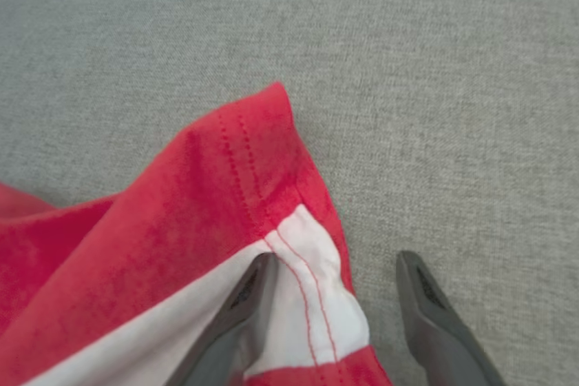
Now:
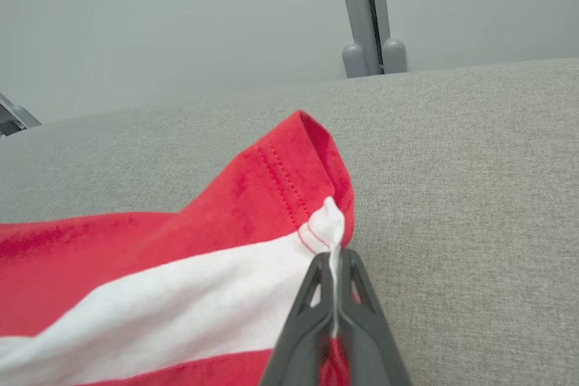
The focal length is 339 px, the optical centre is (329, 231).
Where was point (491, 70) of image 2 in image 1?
out of view
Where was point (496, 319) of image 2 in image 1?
[575, 356]
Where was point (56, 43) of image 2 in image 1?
out of view
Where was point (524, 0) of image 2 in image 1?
out of view
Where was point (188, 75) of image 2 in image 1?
out of view
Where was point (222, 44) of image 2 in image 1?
out of view
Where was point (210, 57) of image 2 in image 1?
out of view
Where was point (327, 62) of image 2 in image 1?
out of view
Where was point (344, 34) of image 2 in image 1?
out of view
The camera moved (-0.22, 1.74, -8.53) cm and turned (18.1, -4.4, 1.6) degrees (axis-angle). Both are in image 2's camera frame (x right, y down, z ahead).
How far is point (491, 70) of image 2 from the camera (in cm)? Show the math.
In image 1: out of view, so can't triangulate
Depth by eye ≈ 28.0 cm
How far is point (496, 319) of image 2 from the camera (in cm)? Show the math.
In image 1: (575, 356)
Lens distortion: small
With the camera's turn undone = (575, 356) rotated by (-18.1, 4.4, -1.6) degrees = (680, 505)
Parallax in y = 505 - 319 = 186 px
Pixels from centre = 505 - 231 = 274 px
Depth = (focal length · move down - pixels from centre · move ahead) / parallax = (339 · 1.74 - 274 · (-8.53)) / 186 = (589.86 - (-2337.22)) / 186 = 2927.08 / 186 = 15.7 cm
